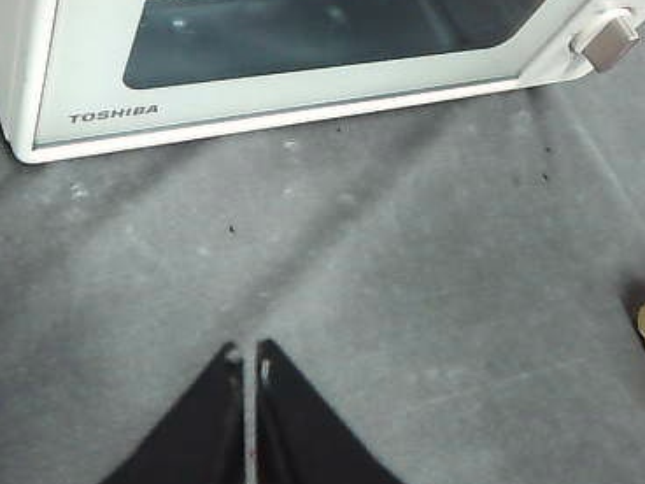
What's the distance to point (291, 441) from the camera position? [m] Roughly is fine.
Depth: 0.09 m.
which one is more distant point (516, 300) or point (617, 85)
point (617, 85)
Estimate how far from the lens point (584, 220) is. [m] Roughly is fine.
It's about 0.50 m away.
